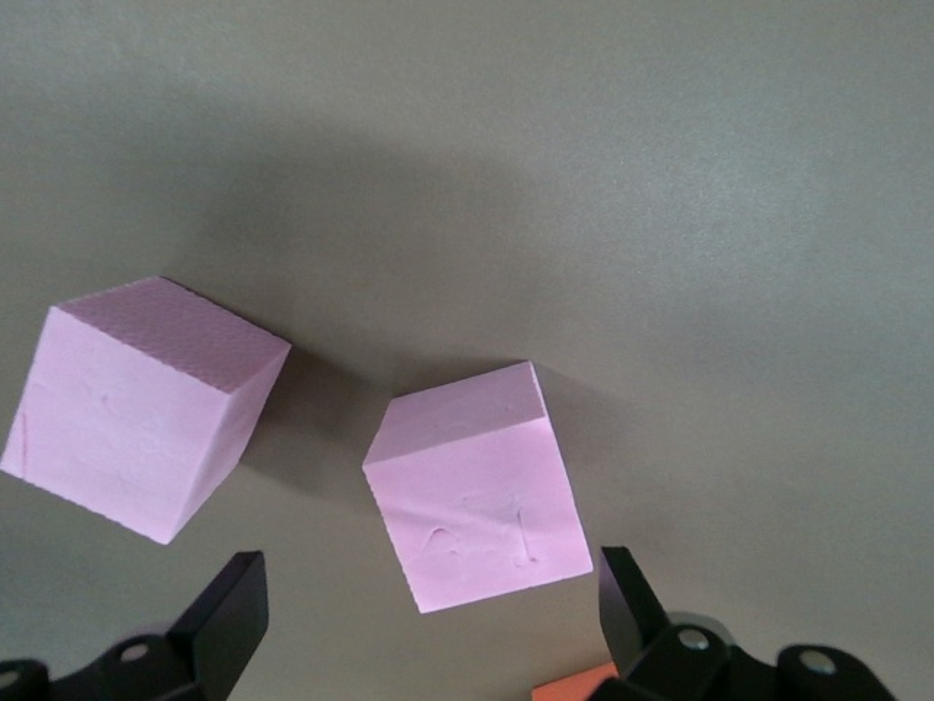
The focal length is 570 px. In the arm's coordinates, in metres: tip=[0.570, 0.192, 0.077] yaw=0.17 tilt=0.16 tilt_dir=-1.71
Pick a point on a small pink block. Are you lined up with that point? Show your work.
Small pink block: at (476, 504)
Going straight down, the gripper lands at: (440, 515)
Gap right in the image ≈ 0.012 m
Gap up in the image ≈ 0.005 m
Image right, in the arm's axes = (cos(yaw), sin(yaw)) = (cos(0.17), sin(0.17)) = (0.986, 0.169)
Image up, in the arm's axes = (-sin(yaw), cos(yaw)) = (-0.169, 0.986)
Move = gap right × image right + gap up × image up = 0.012 × (0.986, 0.169) + 0.005 × (-0.169, 0.986) = (0.011, 0.007) m
Goal = tip + move = (0.570, 0.192) + (0.011, 0.007) = (0.581, 0.199) m
Distance to move = √(0.011² + 0.007²) = 0.013 m
Lined up (within 0.02 m)? 0.013 < 0.02, so yes
